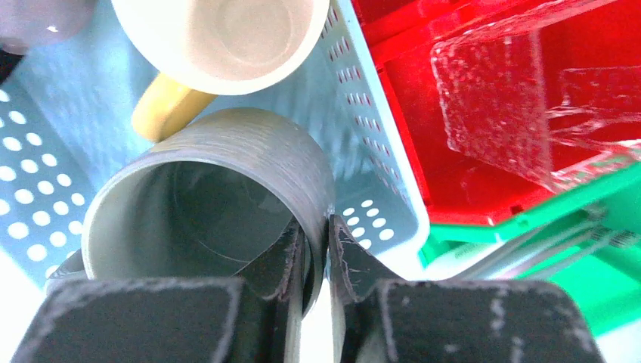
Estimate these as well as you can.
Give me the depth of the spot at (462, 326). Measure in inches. Approx. 1.2 inches
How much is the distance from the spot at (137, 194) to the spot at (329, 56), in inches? Approx. 5.6 inches
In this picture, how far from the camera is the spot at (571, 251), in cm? Approx. 26.4 centimetres
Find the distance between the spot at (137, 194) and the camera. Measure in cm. Approx. 13.6 centimetres
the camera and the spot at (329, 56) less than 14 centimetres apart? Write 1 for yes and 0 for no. 0
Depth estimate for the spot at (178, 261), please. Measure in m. Approx. 0.160 metres
